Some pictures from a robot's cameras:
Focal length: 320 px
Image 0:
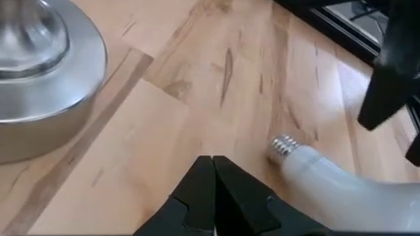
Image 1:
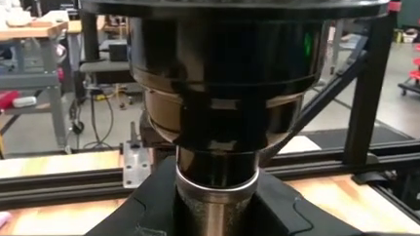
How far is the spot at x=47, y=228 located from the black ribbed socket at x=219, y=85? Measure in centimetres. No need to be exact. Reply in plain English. Around 40 centimeters, point to point.
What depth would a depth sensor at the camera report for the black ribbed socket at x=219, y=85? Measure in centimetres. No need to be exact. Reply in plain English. The depth is 6 centimeters.
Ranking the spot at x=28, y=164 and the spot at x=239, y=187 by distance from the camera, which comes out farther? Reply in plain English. The spot at x=28, y=164 is the farther one.
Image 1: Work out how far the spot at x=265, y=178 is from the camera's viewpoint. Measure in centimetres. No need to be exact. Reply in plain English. Estimated at 9 centimeters.
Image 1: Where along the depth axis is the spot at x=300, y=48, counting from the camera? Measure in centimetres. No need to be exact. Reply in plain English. Close to 6 centimeters.
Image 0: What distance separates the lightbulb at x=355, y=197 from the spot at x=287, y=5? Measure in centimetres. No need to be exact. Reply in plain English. The distance is about 45 centimeters.
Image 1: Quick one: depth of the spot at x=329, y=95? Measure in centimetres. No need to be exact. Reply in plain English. 50 centimeters or so.
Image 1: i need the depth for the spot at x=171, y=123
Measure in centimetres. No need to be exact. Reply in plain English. About 7 centimeters from the camera.
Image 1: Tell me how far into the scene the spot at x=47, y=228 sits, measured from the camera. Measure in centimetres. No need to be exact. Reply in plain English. Roughly 38 centimeters.
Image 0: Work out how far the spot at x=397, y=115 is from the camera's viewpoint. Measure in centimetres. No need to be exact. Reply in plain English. Around 51 centimeters.
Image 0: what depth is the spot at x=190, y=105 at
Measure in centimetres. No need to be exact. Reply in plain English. That's 28 centimeters.
